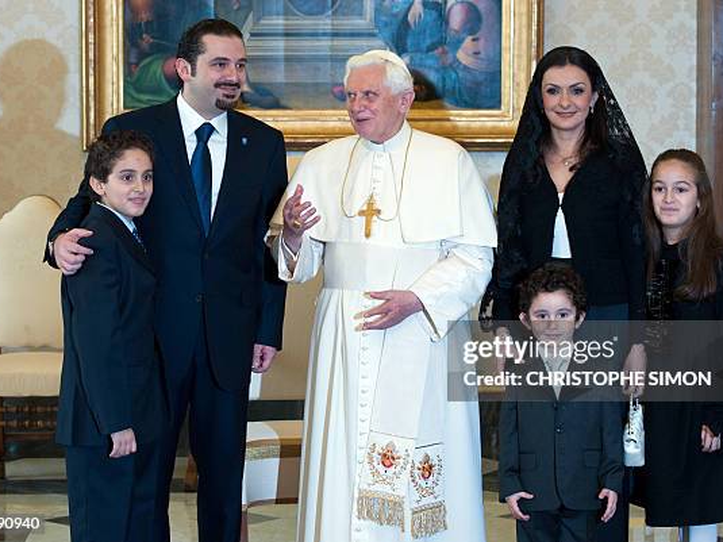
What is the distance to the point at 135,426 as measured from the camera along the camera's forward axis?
161 inches

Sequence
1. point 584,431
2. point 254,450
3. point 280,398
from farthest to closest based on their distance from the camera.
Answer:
point 280,398 > point 254,450 > point 584,431

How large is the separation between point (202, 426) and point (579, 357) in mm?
1305

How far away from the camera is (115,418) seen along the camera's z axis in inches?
156

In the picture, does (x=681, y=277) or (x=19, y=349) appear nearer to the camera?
(x=681, y=277)

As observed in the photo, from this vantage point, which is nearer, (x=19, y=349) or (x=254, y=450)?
(x=254, y=450)

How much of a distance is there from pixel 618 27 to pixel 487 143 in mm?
1042

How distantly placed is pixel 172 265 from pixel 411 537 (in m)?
1.20

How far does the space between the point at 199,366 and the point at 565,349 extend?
123 cm

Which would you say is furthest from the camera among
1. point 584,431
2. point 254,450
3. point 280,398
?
point 280,398

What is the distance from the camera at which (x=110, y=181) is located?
412 cm

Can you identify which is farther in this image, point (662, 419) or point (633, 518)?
point (633, 518)

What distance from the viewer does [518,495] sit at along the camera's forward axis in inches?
161

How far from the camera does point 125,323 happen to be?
4.03m

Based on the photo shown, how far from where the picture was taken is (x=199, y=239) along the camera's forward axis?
14.3 feet

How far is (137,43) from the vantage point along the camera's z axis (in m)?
7.54

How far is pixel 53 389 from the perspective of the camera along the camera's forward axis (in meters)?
6.73

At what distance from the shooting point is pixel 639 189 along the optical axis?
169 inches

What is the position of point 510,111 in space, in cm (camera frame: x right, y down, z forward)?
(86, -93, 749)

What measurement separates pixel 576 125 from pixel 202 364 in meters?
1.49

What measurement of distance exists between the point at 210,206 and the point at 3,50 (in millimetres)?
3740

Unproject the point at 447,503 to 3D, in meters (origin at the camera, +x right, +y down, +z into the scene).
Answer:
(0.29, 0.78, 4.31)

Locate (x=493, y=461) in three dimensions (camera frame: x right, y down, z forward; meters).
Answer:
(0.76, 1.10, 7.45)
